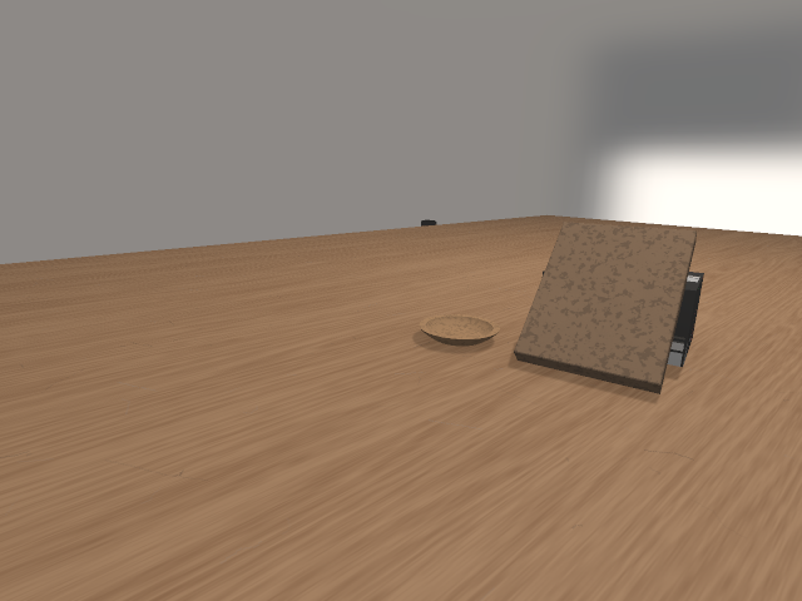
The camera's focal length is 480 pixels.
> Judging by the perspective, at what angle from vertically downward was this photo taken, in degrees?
75
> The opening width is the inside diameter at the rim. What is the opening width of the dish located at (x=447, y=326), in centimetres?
4
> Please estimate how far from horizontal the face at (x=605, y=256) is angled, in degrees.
43
